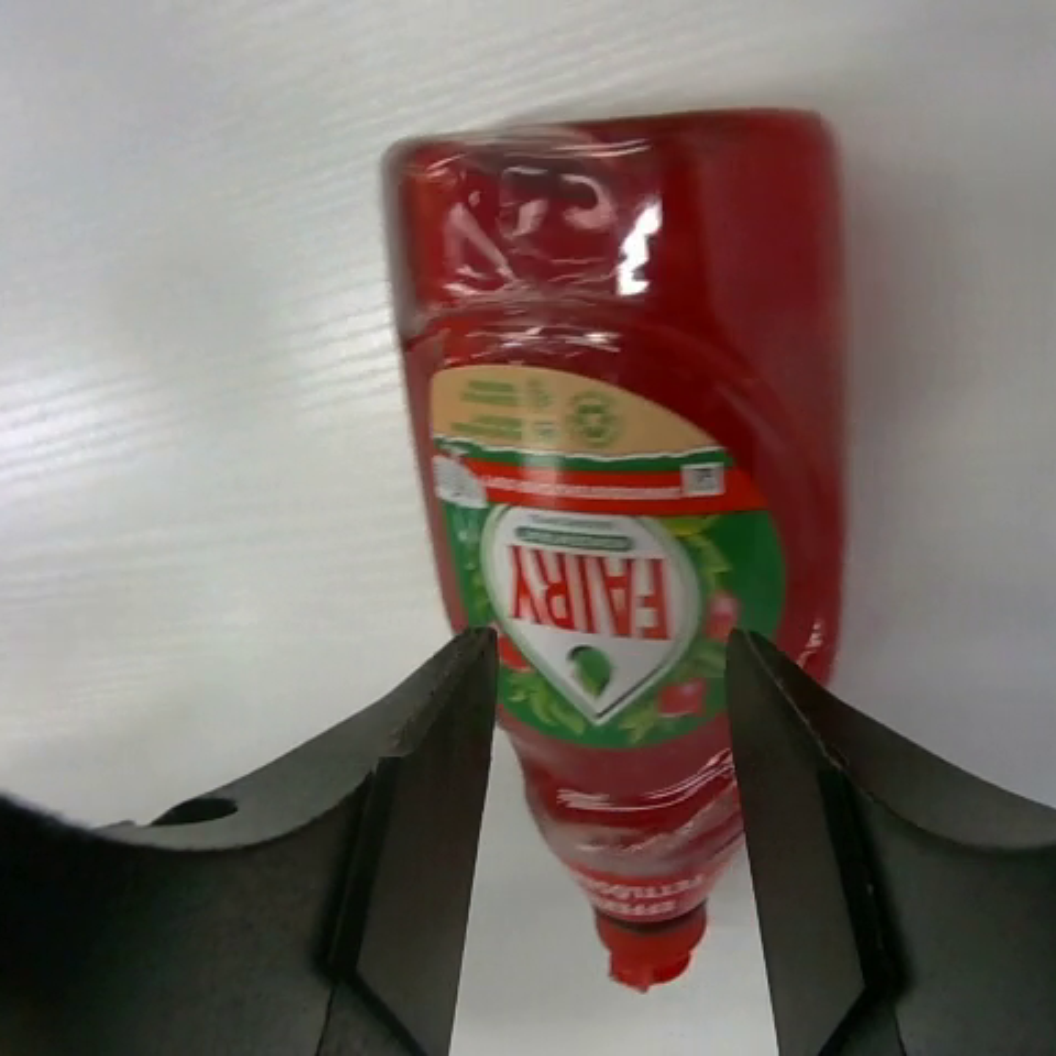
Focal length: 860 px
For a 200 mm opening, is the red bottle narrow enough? Yes
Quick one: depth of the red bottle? 145 mm
